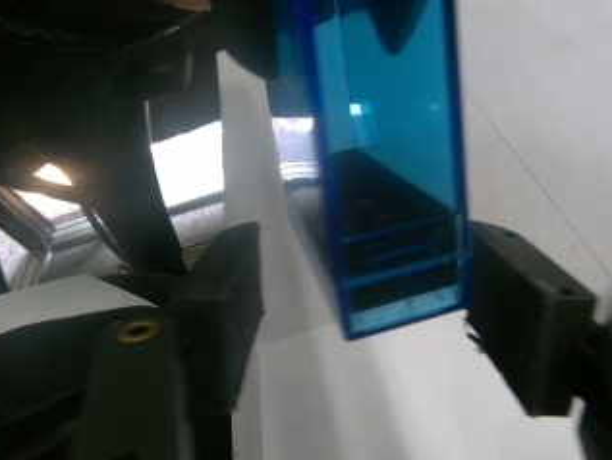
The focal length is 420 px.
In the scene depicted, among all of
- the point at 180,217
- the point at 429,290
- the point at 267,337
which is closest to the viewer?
the point at 429,290

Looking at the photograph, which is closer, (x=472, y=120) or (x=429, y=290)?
(x=429, y=290)

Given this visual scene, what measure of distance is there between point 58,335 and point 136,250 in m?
0.229

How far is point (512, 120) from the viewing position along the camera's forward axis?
28.4 centimetres

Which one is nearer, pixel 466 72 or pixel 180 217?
pixel 466 72

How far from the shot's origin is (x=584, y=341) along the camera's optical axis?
0.226ft

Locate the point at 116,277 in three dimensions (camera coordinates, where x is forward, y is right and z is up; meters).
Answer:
(0.351, -0.155, -0.039)

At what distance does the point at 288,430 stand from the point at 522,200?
18.1 cm

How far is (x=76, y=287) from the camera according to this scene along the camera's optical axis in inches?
12.20

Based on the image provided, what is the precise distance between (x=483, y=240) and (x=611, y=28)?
0.352 meters

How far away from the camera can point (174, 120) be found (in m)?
1.272

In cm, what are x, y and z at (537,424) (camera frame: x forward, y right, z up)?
(17.0, 9.7, -8.1)

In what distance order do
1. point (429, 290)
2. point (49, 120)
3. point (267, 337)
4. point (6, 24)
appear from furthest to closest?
point (49, 120)
point (6, 24)
point (267, 337)
point (429, 290)

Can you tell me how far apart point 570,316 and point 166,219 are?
1.416 ft

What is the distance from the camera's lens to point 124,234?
438mm

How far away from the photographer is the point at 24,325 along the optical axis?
0.235 meters

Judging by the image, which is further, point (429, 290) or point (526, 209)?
point (526, 209)

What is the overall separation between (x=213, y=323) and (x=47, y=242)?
1524mm

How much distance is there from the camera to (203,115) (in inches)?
50.71

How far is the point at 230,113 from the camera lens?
375 mm

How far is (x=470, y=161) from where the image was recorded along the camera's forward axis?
272 millimetres

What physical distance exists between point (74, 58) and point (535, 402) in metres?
0.315

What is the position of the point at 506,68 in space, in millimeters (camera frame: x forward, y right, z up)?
(320, 157, 126)
